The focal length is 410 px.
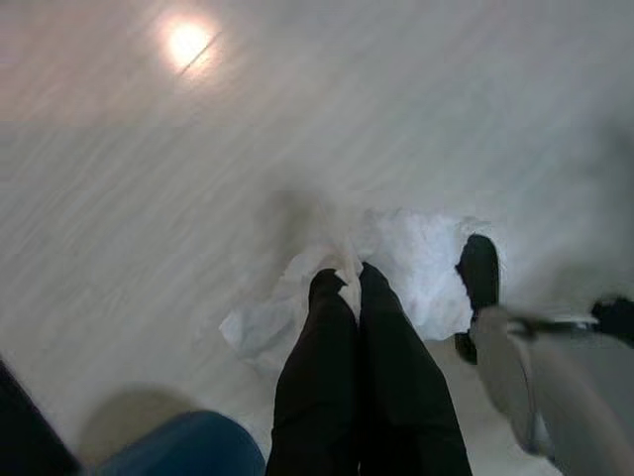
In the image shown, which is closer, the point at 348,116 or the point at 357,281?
the point at 357,281

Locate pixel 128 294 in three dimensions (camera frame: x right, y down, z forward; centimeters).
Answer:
(-29.9, 8.6, 63.0)

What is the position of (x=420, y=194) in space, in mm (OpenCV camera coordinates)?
(144, -62, 566)

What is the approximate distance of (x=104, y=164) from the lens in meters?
0.622

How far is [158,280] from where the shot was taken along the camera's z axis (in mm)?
620

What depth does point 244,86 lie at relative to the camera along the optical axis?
59.0cm

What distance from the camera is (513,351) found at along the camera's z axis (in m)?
0.267

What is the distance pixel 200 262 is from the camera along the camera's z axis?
23.94 inches

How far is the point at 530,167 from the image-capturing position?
55.1cm

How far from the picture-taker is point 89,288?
2.101 ft

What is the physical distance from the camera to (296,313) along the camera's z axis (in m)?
0.113

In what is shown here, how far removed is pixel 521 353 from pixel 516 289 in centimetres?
33.0

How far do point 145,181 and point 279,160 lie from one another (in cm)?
21.3

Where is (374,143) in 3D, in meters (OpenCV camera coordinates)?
(0.080, -0.136, 0.571)

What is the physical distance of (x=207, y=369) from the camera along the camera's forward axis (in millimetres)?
618

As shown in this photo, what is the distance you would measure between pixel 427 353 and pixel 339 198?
516 mm

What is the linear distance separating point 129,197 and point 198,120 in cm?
16.1

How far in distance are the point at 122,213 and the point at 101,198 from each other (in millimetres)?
42

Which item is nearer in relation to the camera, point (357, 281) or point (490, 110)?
point (357, 281)

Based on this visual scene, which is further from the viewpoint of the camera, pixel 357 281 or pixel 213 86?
pixel 213 86

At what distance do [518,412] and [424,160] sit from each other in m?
0.377
